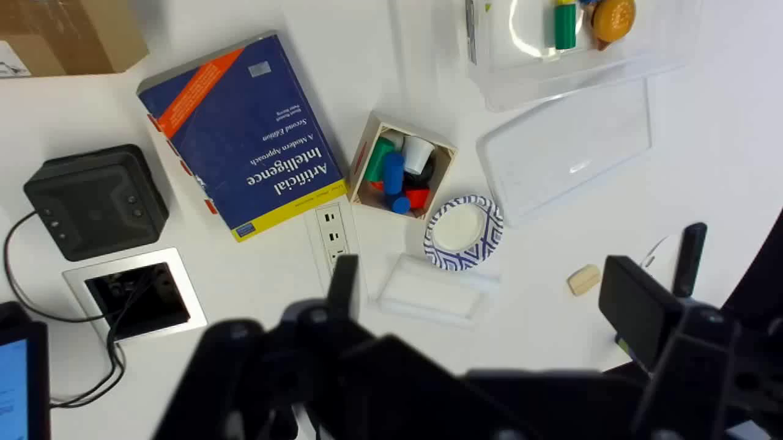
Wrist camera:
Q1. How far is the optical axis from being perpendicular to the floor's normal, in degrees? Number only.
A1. 58

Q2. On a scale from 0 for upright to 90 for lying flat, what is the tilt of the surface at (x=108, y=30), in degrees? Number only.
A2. 11

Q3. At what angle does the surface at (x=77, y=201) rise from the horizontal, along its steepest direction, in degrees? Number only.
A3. 0

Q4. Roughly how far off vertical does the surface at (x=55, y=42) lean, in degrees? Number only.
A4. 78

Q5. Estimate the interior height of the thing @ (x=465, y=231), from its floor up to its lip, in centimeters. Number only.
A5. 3.0

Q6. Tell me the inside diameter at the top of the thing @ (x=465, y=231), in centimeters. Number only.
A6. 13.6

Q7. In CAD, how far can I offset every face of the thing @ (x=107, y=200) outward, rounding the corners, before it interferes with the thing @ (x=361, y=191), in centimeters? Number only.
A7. 25.5

